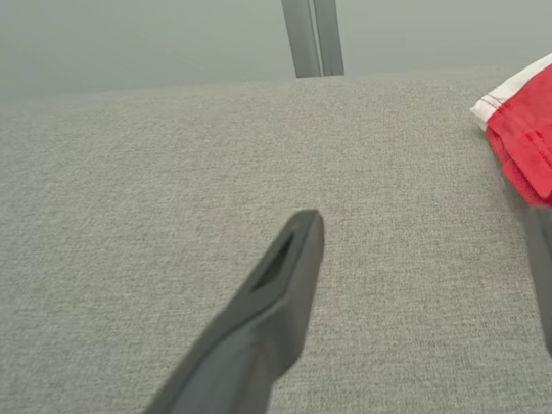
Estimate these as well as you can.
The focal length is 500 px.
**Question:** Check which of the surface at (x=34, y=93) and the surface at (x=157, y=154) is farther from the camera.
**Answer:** the surface at (x=34, y=93)

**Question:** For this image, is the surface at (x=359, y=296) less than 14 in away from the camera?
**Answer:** yes

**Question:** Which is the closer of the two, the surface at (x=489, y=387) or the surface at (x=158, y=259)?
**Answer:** the surface at (x=489, y=387)

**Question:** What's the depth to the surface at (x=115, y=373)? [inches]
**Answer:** around 9.0 in

